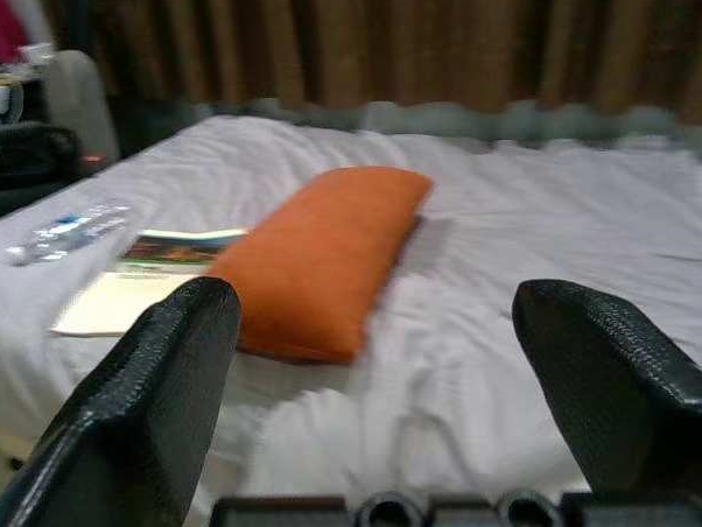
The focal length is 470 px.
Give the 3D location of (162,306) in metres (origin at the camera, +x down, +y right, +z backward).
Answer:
(0.007, -0.032, -0.080)

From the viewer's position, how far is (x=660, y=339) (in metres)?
0.070

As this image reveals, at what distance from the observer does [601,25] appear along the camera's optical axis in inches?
38.31

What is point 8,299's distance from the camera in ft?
2.257

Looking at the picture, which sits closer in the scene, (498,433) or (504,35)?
(498,433)

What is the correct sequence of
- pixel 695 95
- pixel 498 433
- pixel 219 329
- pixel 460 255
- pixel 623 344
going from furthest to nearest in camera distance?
pixel 695 95, pixel 460 255, pixel 498 433, pixel 219 329, pixel 623 344

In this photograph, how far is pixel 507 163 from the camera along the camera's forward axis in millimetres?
1057

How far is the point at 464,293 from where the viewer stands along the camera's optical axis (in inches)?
23.61

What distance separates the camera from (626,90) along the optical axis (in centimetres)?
99.0

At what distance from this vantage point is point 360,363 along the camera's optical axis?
485mm

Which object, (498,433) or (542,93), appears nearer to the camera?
(498,433)

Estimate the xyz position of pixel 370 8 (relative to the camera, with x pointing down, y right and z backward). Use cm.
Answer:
(-62.6, 4.7, -117.1)

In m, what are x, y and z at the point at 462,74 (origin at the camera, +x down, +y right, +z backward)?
(-0.437, 0.257, -1.100)

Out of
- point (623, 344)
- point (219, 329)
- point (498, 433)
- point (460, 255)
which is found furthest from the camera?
point (460, 255)

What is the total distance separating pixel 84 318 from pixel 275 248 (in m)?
0.299

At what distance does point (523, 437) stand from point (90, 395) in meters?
0.427

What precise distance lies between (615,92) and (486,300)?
2.209ft

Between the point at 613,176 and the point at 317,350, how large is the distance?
0.784 m

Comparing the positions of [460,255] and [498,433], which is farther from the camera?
[460,255]

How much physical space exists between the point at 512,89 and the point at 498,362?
0.776m

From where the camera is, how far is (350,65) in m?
1.205

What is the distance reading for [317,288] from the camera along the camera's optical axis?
1.594ft

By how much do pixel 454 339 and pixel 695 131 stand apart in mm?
896
